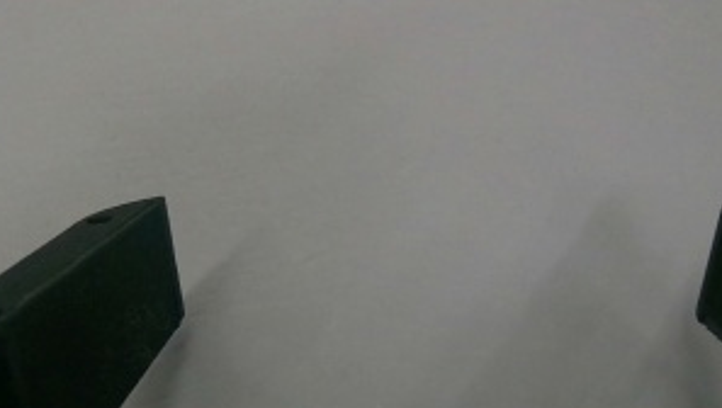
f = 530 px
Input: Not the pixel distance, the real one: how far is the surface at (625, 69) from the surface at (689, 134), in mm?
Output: 24 mm.
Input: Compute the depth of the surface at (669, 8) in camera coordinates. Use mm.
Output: 146 mm.
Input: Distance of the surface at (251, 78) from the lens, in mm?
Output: 133 mm.
